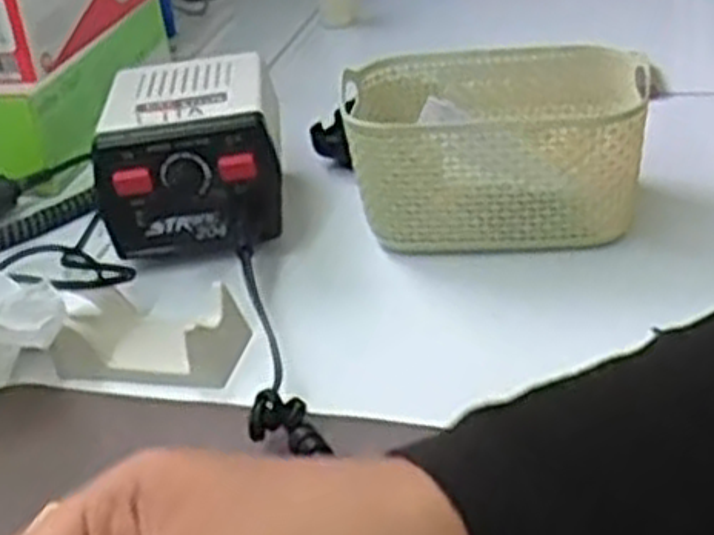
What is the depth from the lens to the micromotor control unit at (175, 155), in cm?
66.1
